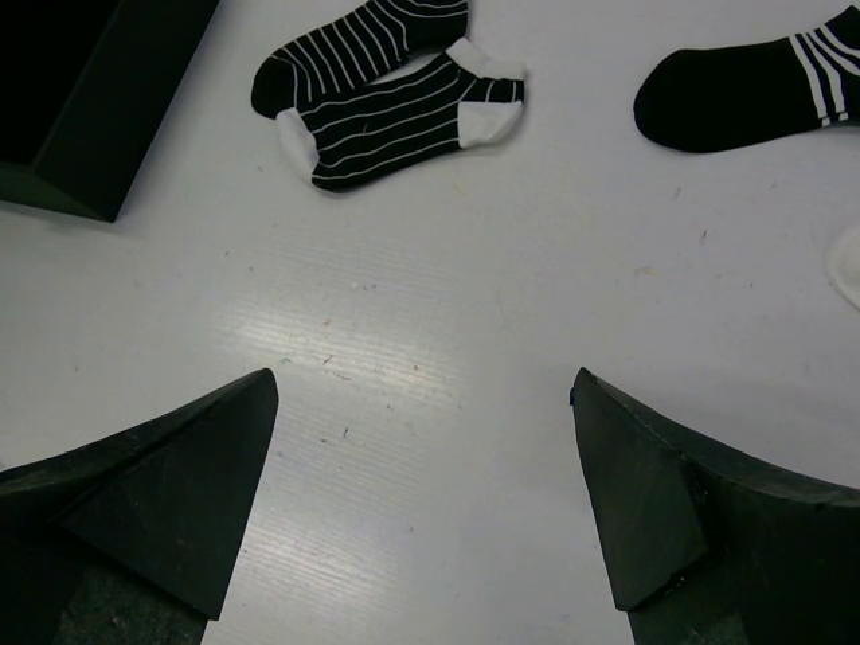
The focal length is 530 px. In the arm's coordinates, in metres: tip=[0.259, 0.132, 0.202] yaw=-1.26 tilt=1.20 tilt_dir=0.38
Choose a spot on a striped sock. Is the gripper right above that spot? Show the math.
Striped sock: at (344, 141)
Where the gripper would land: (490, 446)
Gap right in the picture: about -0.103 m
Gap up in the picture: about 0.228 m
Picture right, in the arm's axes = (cos(yaw), sin(yaw)) = (cos(-1.26), sin(-1.26)) = (0.306, -0.952)
Picture up, in the arm's axes = (-sin(yaw), cos(yaw)) = (0.952, 0.306)
Move = gap right * picture right + gap up * picture up = -0.103 * (0.306, -0.952) + 0.228 * (0.952, 0.306) = (0.186, 0.168) m
New position = tip + move = (0.259, 0.132) + (0.186, 0.168) = (0.445, 0.300) m
Distance to move = sqrt(0.186^2 + 0.168^2) = 0.251 m
Lined up (within 0.02 m)? 0.251 >= 0.02, so no
